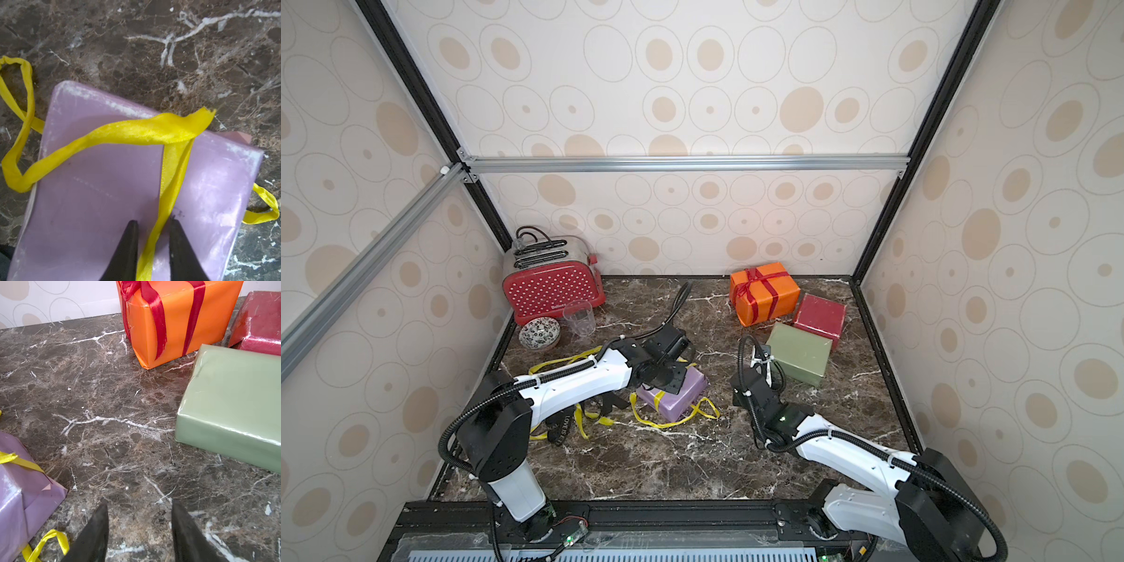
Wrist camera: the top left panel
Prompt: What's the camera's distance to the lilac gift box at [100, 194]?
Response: Approximately 9.7 cm

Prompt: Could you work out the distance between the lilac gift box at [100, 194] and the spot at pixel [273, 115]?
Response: Approximately 18.9 cm

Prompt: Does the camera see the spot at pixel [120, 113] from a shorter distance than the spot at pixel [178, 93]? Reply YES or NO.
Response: YES

